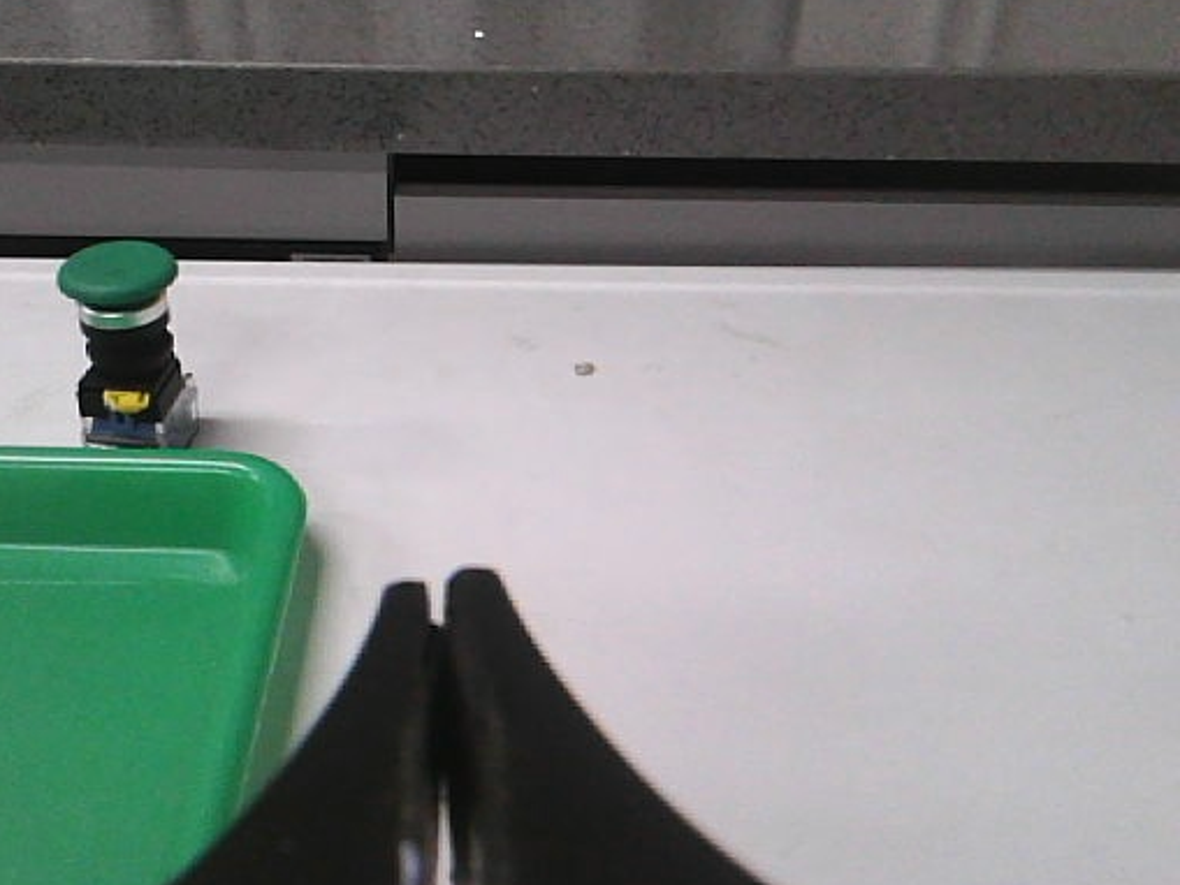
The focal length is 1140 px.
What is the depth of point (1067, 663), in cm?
33.1
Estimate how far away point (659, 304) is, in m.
0.512
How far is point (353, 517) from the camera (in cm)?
38.5
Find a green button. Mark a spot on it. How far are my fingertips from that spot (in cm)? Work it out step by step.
Where the fingertips would meet: at (460, 663), depth ≈ 11.7 cm
Green button: at (110, 274), depth ≈ 37.2 cm
Forward = object depth − fingertip depth = 37.2 − 11.7 = 25.5 cm
Right of the fingertips ≈ -10.7 cm
Down from the fingertips ≈ -5.7 cm
Distance = √(forward² + right² + down²) = √(25.5² + (-10.7)² + (-5.7)²) = 28.2 cm
